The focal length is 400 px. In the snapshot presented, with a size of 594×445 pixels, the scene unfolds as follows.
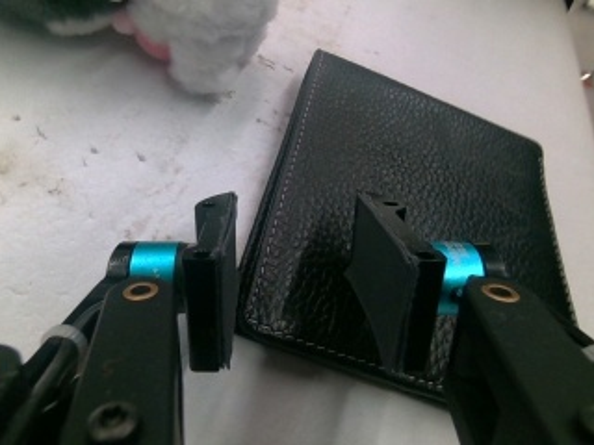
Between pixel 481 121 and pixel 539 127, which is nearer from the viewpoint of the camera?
pixel 481 121

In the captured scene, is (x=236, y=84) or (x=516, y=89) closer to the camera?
(x=236, y=84)

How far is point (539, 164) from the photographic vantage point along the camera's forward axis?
181mm

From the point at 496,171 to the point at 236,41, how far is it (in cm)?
11.3

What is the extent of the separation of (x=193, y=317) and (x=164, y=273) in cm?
1.0

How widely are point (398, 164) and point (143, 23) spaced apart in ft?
0.326

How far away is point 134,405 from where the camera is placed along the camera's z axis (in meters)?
0.044

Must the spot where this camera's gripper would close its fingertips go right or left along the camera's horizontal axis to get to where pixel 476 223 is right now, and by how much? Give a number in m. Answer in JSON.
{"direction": "right", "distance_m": 0.063}

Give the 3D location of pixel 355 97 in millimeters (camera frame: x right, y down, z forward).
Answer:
(23, -50, 164)

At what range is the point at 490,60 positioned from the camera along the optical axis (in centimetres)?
23.1

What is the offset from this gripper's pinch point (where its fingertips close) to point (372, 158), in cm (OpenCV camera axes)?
(2.8, -3.1, 3.5)

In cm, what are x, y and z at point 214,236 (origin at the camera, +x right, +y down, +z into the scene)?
(-1.6, 0.3, 7.7)

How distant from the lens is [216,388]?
95mm

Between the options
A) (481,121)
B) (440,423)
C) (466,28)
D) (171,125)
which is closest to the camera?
(440,423)

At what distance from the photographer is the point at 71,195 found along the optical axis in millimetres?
108

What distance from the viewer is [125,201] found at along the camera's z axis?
0.113 m

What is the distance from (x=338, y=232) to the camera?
119 mm

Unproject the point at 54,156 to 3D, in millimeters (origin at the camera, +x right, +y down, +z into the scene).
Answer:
(-72, -20, 113)

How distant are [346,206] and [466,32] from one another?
6.86 inches

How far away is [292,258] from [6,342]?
0.073 meters

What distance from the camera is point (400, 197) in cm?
13.7

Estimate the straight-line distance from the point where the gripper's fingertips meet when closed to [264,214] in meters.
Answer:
0.017

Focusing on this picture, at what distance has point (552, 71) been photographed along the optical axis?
24.6 centimetres

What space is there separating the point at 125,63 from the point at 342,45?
0.102 m

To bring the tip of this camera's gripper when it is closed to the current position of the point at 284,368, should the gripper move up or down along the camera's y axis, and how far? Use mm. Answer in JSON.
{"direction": "down", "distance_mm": 30}

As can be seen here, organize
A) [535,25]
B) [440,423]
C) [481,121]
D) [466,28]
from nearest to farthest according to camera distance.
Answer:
1. [440,423]
2. [481,121]
3. [466,28]
4. [535,25]

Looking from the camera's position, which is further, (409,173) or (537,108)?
(537,108)
